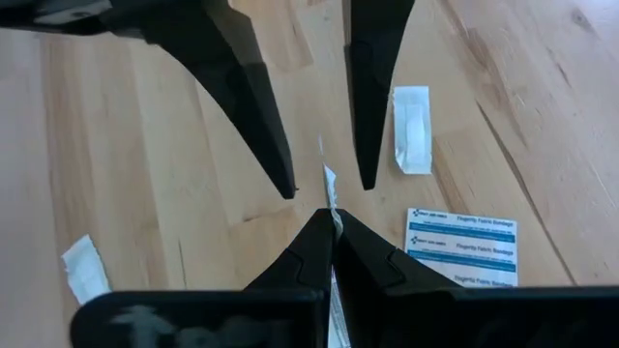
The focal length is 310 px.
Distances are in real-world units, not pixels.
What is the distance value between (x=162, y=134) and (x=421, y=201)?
180 mm

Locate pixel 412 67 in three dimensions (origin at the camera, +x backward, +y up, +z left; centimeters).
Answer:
(-21.0, 7.1, -7.0)

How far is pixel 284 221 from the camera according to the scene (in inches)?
7.68

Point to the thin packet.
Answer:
[330,197]

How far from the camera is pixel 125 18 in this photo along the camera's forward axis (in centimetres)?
8.3

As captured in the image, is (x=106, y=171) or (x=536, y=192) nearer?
(x=536, y=192)

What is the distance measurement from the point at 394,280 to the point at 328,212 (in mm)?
44

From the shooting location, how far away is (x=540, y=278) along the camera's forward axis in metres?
0.167

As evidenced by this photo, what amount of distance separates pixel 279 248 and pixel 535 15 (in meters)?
0.225

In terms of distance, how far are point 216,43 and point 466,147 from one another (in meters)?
0.160

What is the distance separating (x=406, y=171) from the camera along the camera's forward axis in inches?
7.53

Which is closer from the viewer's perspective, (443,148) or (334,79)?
(443,148)

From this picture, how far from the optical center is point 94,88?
24.4 cm

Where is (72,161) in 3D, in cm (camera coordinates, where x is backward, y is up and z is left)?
(-23.0, 0.8, 17.3)

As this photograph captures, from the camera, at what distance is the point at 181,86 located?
233mm

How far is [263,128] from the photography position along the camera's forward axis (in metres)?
0.105

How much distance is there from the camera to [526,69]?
0.198m
